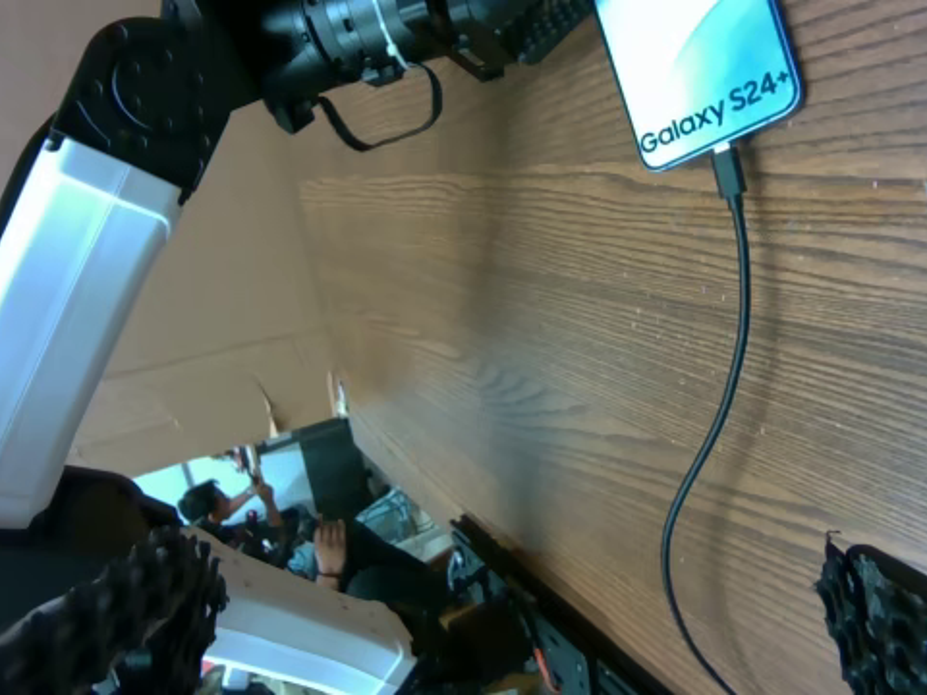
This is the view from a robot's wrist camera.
How far apart are the jaw tips and the phone in metres? Answer in JSON.
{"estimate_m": 0.258}

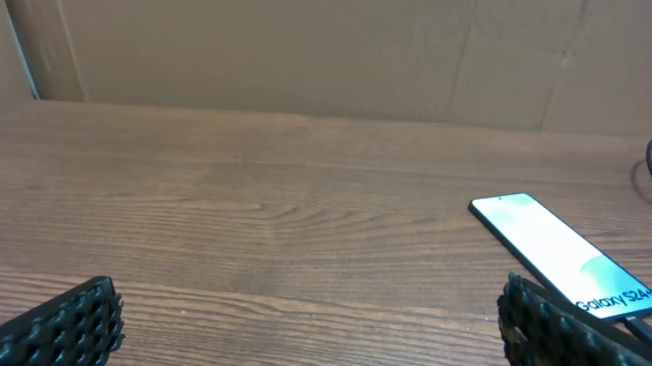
How far apart are the jaw tips and the phone in metres? Answer in JSON.
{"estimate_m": 0.332}

